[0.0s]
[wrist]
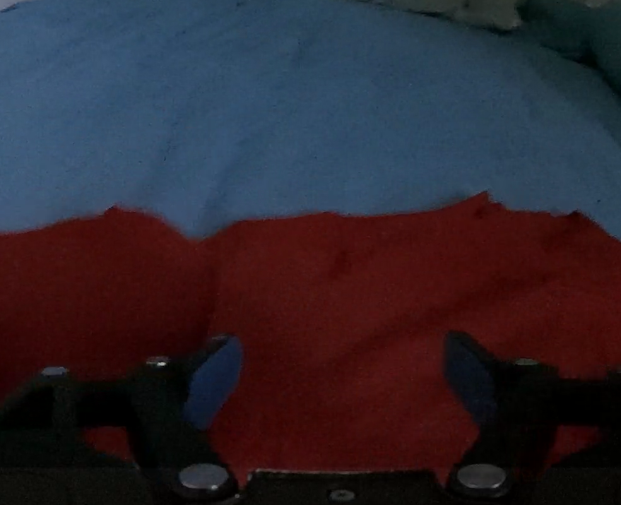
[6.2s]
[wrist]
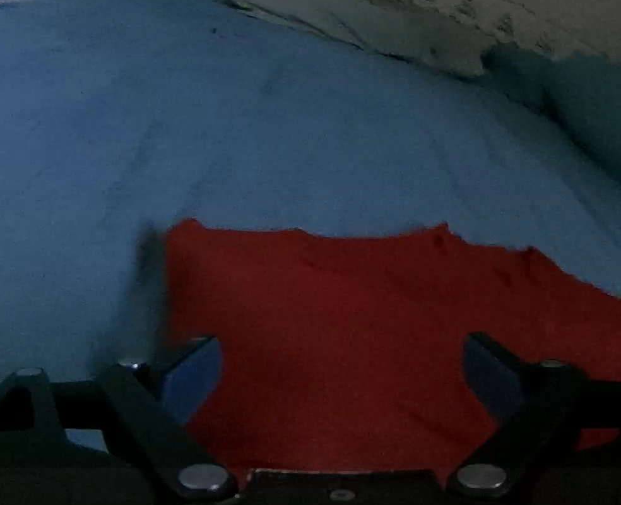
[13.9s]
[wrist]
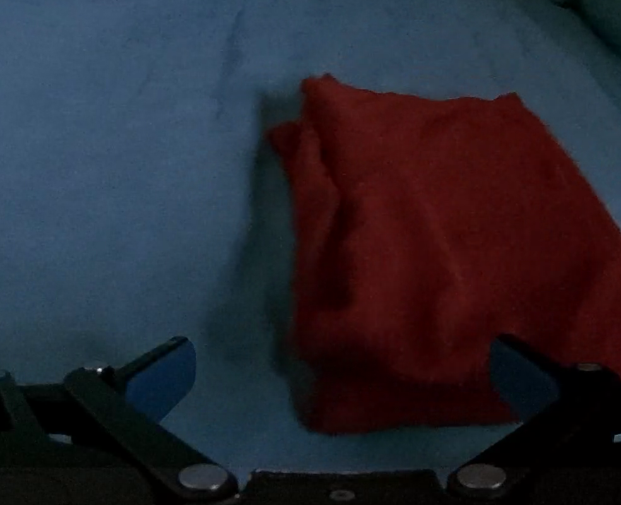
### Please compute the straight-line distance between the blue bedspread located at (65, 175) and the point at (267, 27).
29.7 cm

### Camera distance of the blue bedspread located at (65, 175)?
25.3 cm

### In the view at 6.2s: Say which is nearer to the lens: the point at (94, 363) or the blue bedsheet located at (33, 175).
the point at (94, 363)

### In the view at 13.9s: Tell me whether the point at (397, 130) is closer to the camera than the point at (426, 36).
yes

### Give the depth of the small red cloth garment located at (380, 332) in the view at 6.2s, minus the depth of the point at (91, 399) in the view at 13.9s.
18.0 cm

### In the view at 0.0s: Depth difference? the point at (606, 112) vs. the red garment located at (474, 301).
45.3 cm

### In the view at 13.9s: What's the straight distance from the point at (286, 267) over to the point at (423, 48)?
40.1 cm

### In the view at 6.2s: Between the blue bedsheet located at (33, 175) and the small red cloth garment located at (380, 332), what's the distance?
25.4 cm

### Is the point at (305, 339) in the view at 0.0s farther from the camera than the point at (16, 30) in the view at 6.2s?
no

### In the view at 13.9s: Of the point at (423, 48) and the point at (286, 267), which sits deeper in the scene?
the point at (423, 48)

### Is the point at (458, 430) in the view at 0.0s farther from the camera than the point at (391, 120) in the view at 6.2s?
no

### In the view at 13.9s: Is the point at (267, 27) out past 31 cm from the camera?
yes

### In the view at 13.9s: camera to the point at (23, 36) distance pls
33.8 cm

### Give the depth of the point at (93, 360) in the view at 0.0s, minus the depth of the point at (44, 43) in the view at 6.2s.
-28.2 cm

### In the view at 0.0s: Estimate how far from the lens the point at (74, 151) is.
30.8 cm

